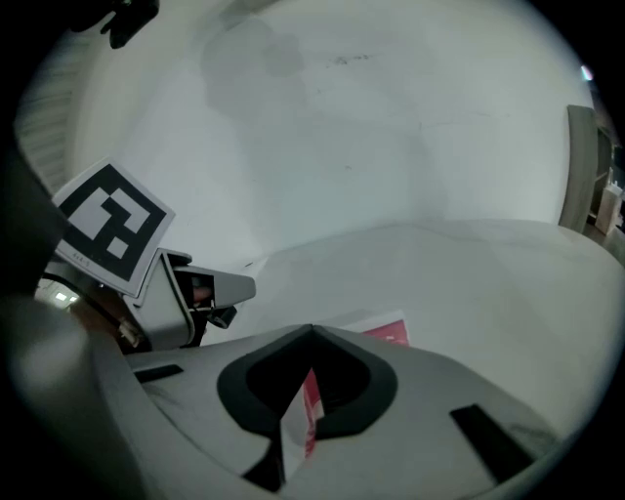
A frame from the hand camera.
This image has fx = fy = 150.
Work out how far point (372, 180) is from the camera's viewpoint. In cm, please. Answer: 23.8
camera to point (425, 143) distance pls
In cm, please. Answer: 18.6
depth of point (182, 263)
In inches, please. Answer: 3.3
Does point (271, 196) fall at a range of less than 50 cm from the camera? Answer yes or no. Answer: Yes.
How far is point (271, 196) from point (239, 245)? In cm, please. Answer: 15.9
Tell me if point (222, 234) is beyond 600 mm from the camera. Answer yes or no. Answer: No.
